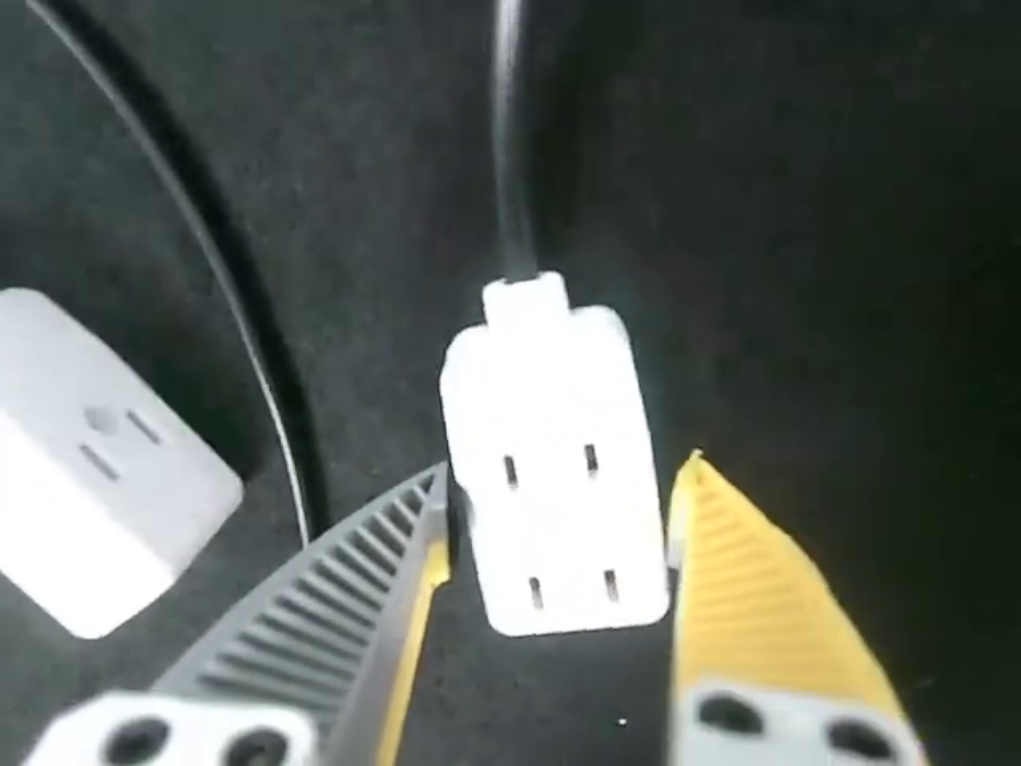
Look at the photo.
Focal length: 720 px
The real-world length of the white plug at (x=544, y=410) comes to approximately 2.1 inches.
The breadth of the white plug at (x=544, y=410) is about 1.1 inches.
